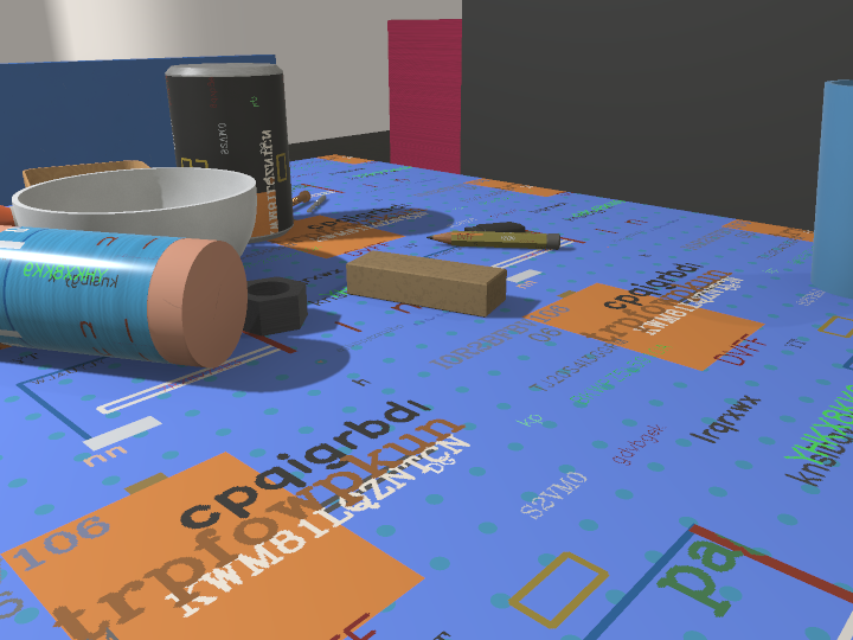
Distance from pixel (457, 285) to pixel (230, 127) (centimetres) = 19.4
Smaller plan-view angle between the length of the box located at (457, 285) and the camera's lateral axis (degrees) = 26
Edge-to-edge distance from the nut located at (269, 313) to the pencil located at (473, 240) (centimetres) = 13.8
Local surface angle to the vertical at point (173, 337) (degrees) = 10
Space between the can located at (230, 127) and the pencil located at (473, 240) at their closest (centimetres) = 9.8
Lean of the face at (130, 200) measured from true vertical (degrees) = 12
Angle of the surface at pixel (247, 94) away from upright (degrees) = 0
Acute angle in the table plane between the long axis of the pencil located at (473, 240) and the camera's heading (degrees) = 82
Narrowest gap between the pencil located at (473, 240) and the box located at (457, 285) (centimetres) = 7.8
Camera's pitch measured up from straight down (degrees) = 69
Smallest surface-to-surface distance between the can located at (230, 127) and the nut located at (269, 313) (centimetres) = 12.5
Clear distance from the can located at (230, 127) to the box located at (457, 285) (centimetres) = 11.0
